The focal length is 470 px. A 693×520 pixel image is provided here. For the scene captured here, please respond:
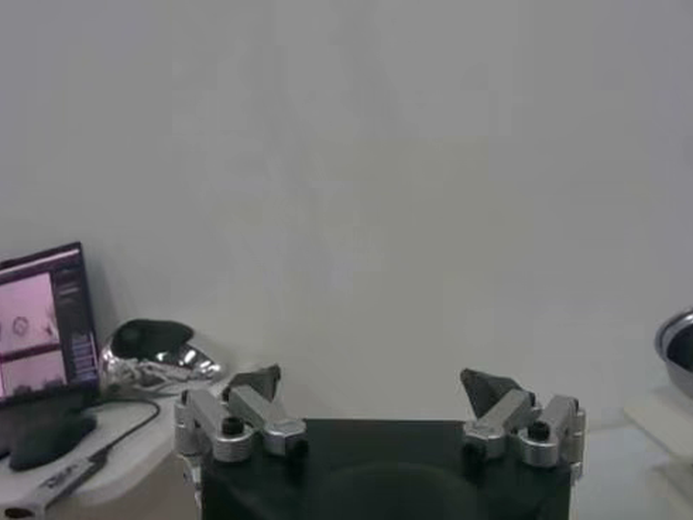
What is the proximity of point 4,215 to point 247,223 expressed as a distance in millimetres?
437

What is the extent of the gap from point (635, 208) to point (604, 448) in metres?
0.328

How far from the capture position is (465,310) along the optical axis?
2.209ft

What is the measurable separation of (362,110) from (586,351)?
0.469m

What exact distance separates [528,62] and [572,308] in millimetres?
346

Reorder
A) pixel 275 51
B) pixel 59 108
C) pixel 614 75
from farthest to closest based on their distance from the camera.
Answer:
1. pixel 59 108
2. pixel 275 51
3. pixel 614 75

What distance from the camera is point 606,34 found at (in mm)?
619

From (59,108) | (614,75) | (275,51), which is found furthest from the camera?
(59,108)

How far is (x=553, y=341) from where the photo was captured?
65.4 cm

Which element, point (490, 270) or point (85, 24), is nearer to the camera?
point (490, 270)

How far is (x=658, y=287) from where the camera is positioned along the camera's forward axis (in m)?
0.625

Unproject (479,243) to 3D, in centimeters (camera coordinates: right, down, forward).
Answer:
(19.0, -2.3, 66.4)

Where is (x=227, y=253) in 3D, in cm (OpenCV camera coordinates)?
(-18.5, -1.0, 73.0)

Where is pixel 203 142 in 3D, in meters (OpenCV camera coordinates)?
(-0.221, -0.182, 0.727)

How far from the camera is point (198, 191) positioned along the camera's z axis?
2.404 ft

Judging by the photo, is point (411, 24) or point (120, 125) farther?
point (120, 125)

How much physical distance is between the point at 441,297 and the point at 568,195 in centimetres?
22.5

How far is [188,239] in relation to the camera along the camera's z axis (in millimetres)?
740

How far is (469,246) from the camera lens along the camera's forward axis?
2.187 feet

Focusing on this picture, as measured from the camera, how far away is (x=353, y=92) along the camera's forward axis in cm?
68.2

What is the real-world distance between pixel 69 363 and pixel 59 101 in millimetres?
427

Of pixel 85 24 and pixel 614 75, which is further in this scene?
pixel 85 24

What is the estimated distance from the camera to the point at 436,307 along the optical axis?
680 mm
